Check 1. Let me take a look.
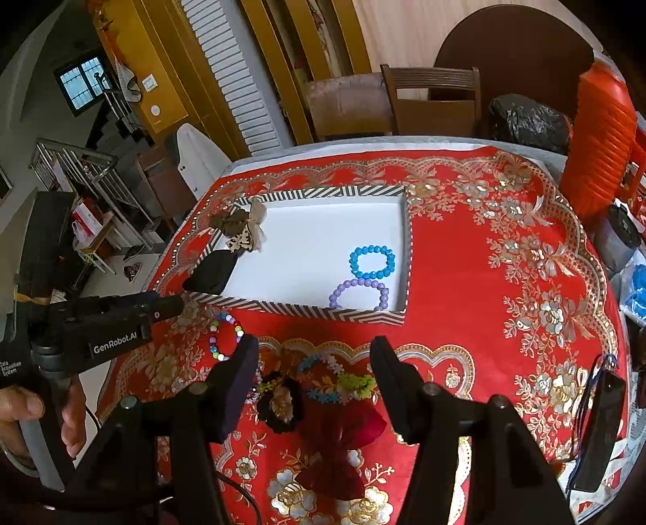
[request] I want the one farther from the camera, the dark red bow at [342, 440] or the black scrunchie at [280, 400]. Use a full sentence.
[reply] In terms of distance to the camera, between the dark red bow at [342, 440] and the black scrunchie at [280, 400] the larger belongs to the black scrunchie.
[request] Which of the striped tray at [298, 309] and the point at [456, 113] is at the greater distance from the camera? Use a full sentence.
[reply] Between the striped tray at [298, 309] and the point at [456, 113], the one lying at greater depth is the point at [456, 113].
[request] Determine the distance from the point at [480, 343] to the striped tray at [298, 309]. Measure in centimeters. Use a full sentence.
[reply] distance from the point at [480, 343] to the striped tray at [298, 309] is roughly 22.2 centimetres
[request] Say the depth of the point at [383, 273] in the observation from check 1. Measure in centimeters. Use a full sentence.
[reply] The point at [383, 273] in the observation from check 1 appears at a camera distance of 31.6 centimetres.
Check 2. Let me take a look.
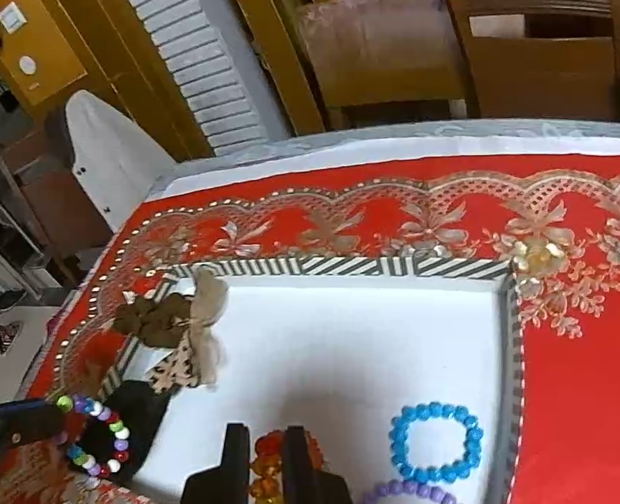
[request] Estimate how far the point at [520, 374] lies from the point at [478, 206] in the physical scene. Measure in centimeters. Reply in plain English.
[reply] Straight-line distance, the point at [478, 206] to the point at [520, 374]: 21.6 centimetres.
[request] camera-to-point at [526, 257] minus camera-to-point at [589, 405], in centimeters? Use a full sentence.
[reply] The difference in camera distance, the point at [526, 257] minus the point at [589, 405], is 11.1 centimetres.
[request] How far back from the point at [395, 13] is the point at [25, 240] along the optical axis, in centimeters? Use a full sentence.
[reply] The depth gap between the point at [395, 13] and the farther point at [25, 240] is 123.8 centimetres.
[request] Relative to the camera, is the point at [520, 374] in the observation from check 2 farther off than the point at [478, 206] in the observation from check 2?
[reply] no
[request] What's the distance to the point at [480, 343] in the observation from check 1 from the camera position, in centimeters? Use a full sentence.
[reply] The depth of the point at [480, 343] in the observation from check 1 is 22.9 centimetres.
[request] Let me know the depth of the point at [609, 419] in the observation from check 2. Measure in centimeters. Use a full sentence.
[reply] Judging by eye, the point at [609, 419] in the observation from check 2 is 22.5 centimetres from the camera.
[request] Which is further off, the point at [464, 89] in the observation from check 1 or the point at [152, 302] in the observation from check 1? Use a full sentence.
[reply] Checking the point at [464, 89] in the observation from check 1 against the point at [152, 302] in the observation from check 1, the farther from the camera turns out to be the point at [464, 89] in the observation from check 1.
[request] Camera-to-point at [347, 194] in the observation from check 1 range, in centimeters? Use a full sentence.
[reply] In camera coordinates, the point at [347, 194] in the observation from check 1 has a depth of 40.9 centimetres.
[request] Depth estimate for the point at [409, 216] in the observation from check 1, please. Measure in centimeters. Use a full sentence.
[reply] Seen from the camera, the point at [409, 216] in the observation from check 1 lies at a depth of 32.4 centimetres.
